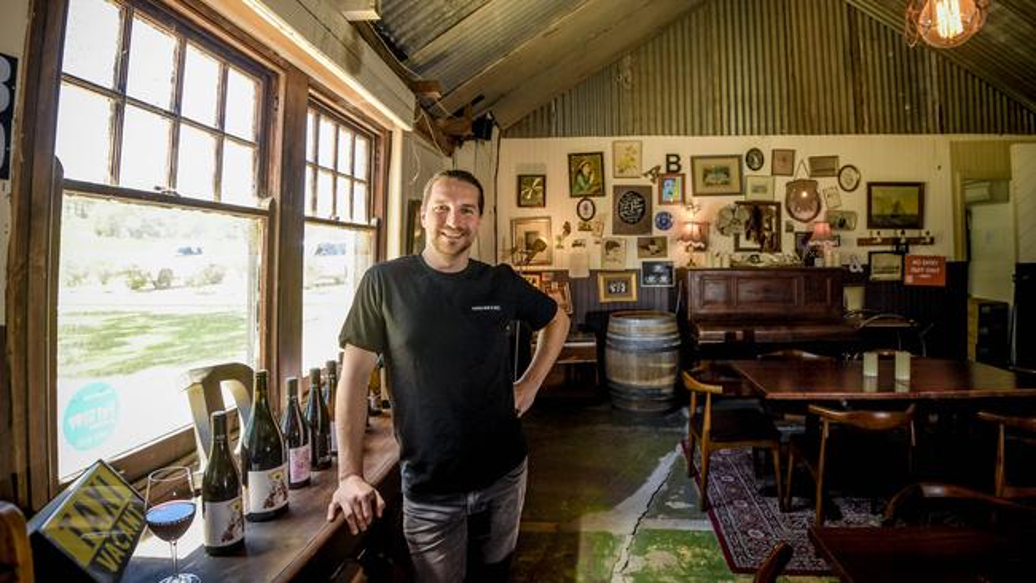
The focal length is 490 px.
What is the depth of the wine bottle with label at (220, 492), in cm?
130.7
